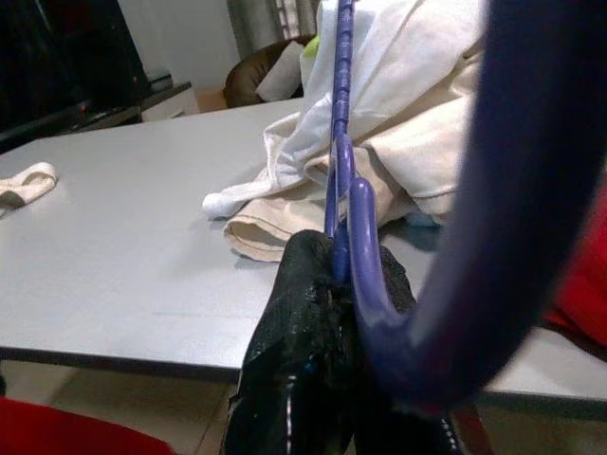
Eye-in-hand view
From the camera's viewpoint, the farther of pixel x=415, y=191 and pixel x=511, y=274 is pixel x=415, y=191.
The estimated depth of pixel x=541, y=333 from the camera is 21 cm.
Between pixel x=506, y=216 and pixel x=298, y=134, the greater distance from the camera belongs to pixel x=298, y=134.
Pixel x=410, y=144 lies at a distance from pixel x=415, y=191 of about 3 cm.
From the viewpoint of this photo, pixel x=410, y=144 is 24 cm away.
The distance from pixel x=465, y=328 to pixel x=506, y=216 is 2 cm.
